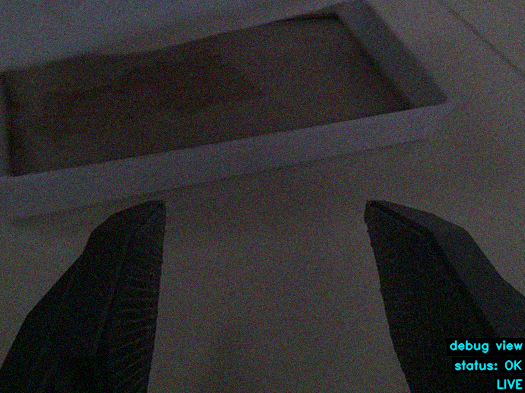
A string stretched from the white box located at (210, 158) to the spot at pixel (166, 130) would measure 1.4 in.
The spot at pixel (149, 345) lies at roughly 3.1 in from the camera.
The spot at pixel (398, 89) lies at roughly 9.9 in from the camera.
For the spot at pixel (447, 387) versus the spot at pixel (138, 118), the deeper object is the spot at pixel (138, 118).
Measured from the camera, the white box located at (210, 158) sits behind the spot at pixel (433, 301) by 4.2 in.
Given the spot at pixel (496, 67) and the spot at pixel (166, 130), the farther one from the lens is the spot at pixel (496, 67).
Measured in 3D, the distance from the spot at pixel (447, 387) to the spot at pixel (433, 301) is 0.5 in.
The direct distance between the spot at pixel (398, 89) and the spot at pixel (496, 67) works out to 3.6 in.
